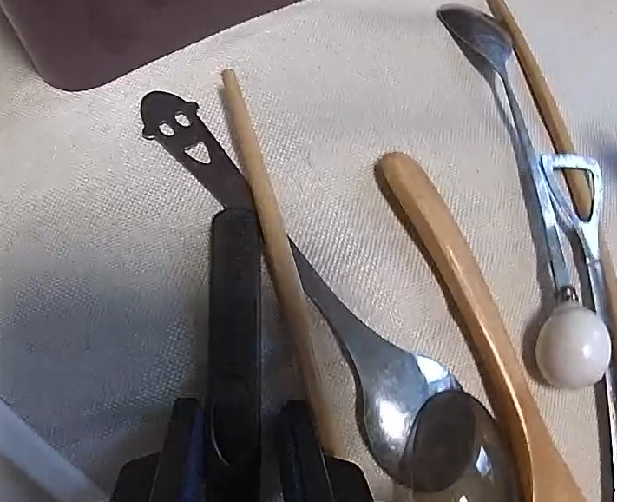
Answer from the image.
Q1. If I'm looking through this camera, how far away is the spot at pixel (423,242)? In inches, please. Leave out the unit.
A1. 5.5

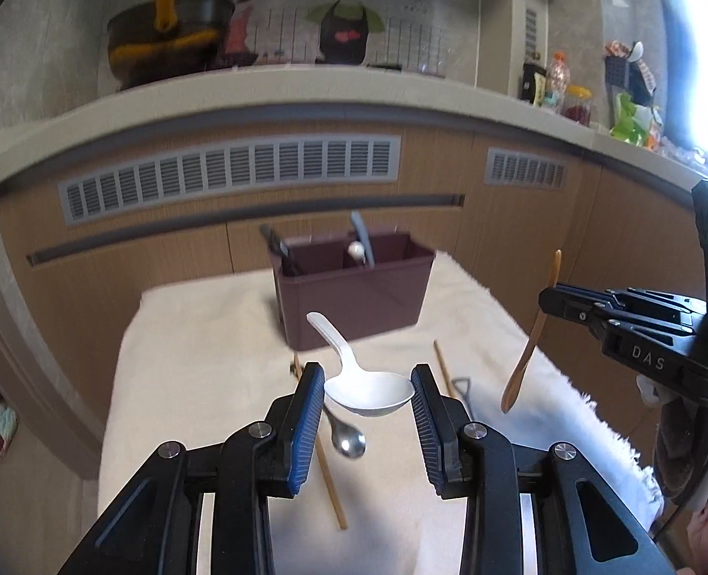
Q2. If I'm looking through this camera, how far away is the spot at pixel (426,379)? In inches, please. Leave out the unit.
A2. 4.1

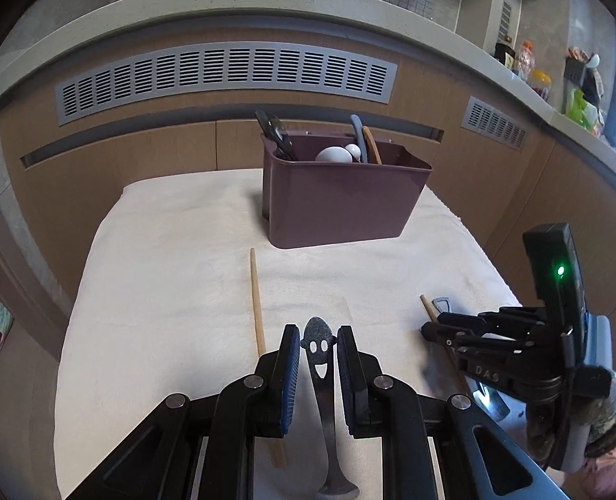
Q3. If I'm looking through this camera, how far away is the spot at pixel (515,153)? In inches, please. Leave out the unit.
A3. 20.1

